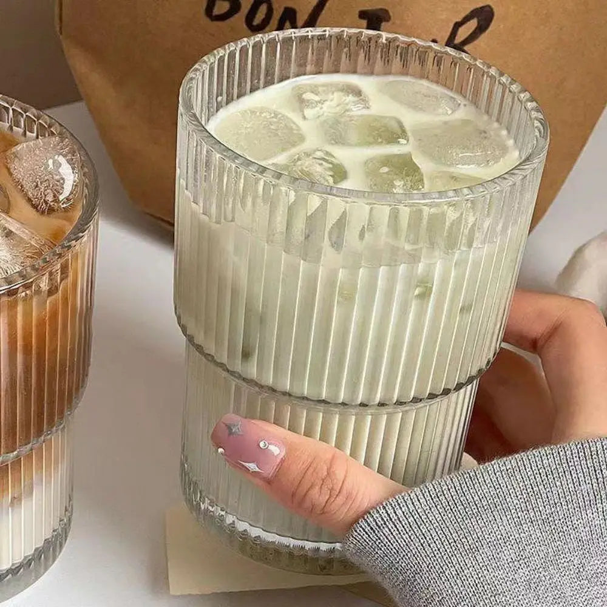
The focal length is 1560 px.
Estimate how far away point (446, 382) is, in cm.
35.2
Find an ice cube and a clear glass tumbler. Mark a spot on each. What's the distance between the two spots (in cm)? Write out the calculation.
Ice cube: at (461, 144), depth ≈ 35.5 cm
Clear glass tumbler: at (339, 287), depth ≈ 32.9 cm
Difference across the image ≈ 4.3 cm
Depth difference = 35.5 - 32.9 = 2.6 cm
Total distance = sqrt(difference across the image^2 + depth difference^2) = sqrt(4.3^2 + 2.6^2) = 5.0 cm
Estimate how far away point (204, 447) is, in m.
0.379
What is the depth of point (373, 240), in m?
0.323
